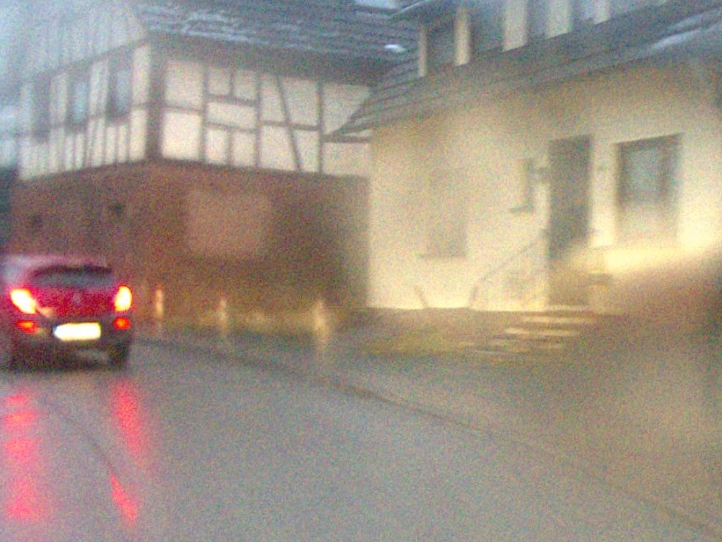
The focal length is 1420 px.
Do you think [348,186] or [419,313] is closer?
[419,313]

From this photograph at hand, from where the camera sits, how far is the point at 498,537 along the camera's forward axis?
8.01 metres

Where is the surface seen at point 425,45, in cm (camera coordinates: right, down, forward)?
(112, -375, 2474)

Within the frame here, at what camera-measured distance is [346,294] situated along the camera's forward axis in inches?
1082

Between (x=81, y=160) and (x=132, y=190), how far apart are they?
2503 mm

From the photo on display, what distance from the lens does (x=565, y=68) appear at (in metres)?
19.7

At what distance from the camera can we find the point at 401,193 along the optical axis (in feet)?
83.1

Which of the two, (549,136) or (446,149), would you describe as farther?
(446,149)

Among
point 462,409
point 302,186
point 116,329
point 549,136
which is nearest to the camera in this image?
point 462,409

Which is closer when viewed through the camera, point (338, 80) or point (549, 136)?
point (549, 136)

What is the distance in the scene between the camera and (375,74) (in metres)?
28.0

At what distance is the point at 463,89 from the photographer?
2235 cm

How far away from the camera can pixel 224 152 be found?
26.5 m

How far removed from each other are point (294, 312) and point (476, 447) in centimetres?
1545

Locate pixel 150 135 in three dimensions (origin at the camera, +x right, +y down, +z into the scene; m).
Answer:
(-3.80, -2.33, 26.12)

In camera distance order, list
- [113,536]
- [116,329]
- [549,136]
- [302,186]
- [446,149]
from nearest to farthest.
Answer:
[113,536]
[116,329]
[549,136]
[446,149]
[302,186]

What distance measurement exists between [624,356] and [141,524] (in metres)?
11.4

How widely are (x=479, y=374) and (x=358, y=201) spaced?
34.1 feet

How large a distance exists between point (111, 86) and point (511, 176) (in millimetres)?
9594

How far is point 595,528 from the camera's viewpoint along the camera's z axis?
322 inches

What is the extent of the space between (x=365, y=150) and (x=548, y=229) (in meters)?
7.96

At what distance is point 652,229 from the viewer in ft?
61.2

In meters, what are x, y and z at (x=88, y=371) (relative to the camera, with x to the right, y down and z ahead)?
(-3.39, 1.20, 18.07)
